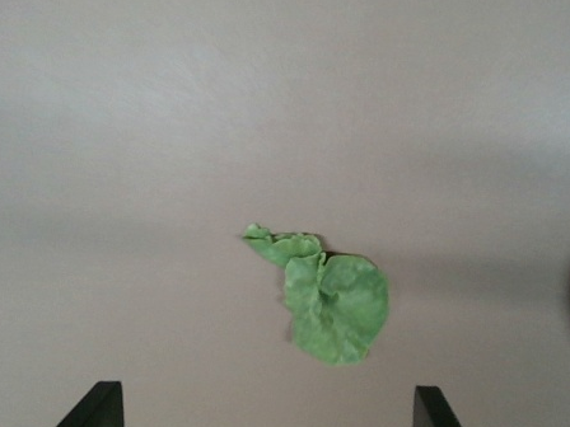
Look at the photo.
What's the range from the camera to the surface at [490, 34]? [centimetres]
approximately 38.3 cm
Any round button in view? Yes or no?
no
depth from camera for the surface at [489, 28]
[centimetres]
approximately 38.2 cm
At which pixel can you see the leaf, and how far away, in centimetres?
[325, 296], 42.2 cm
